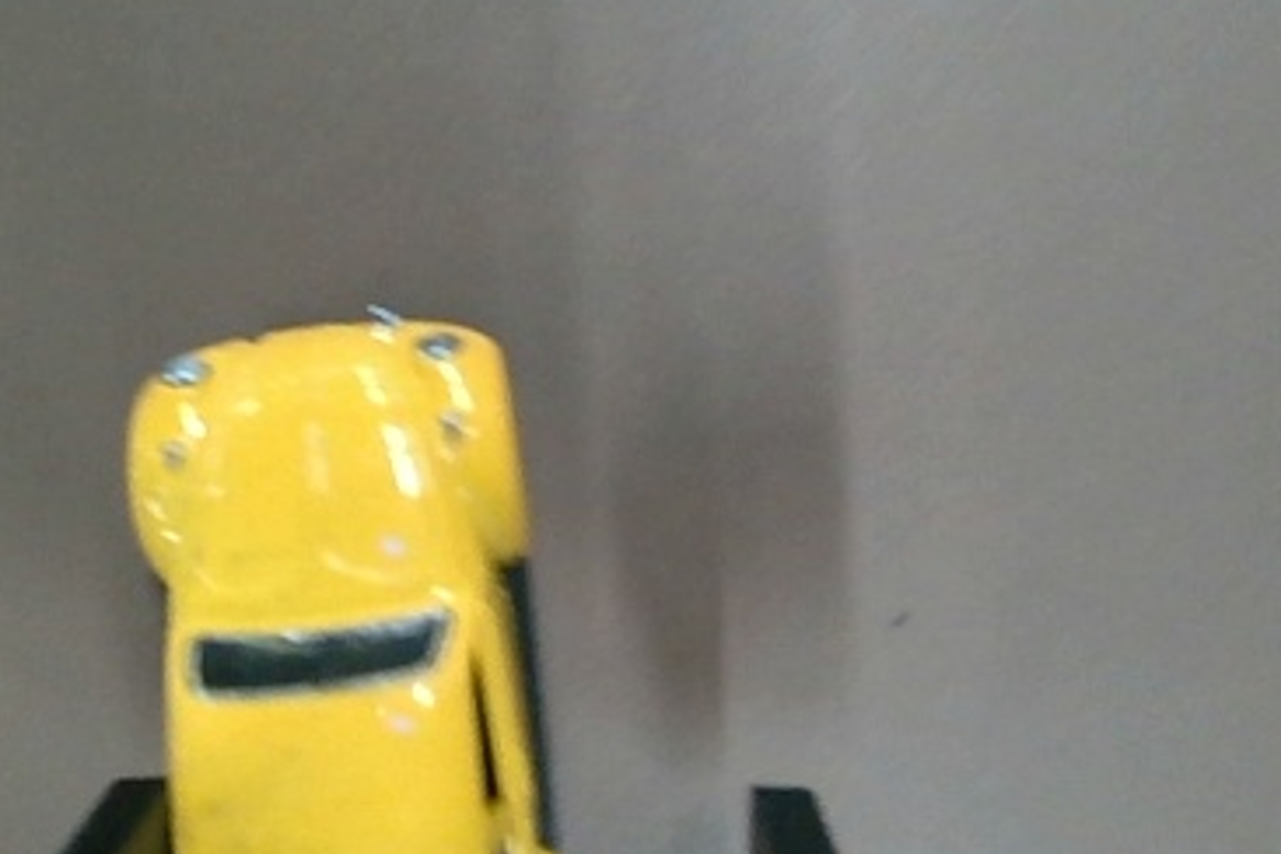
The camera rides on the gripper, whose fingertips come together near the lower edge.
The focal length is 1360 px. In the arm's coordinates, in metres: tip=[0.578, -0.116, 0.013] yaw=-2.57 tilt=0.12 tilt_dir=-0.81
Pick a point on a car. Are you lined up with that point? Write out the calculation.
Car: at (337, 715)
Where the gripper would land: (472, 844)
Gap right in the picture ≈ -0.010 m
Gap up in the picture ≈ 0.025 m
Picture right, in the arm's axes = (cos(yaw), sin(yaw)) = (cos(-2.57), sin(-2.57)) = (-0.841, -0.541)
Picture up, in the arm's axes = (-sin(yaw), cos(yaw)) = (0.541, -0.841)
Move = gap right × picture right + gap up × picture up = -0.010 × (-0.841, -0.541) + 0.025 × (0.541, -0.841) = (0.022, -0.016) m
Goal = tip + move = (0.578, -0.116) + (0.022, -0.016) = (0.600, -0.132) m
Length of the move = √(0.022² + (-0.016)²) = 0.027 m
Lined up (within 0.02 m)? 0.027 ≥ 0.02, so no
